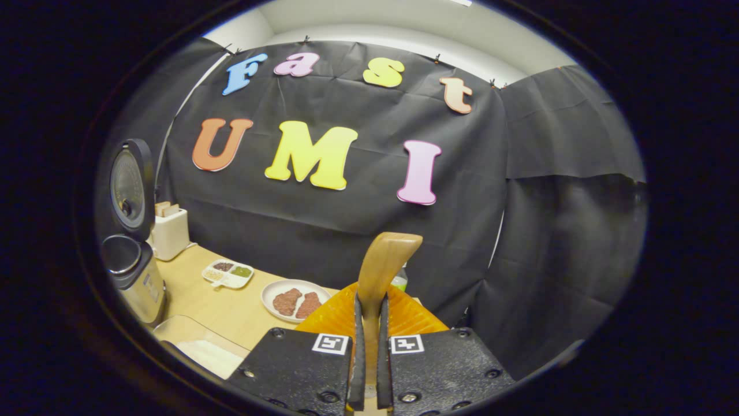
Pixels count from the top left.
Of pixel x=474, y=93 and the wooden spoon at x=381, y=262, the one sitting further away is pixel x=474, y=93.
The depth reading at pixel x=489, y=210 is 72.8 centimeters.
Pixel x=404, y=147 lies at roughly 72.2 centimeters from the camera.
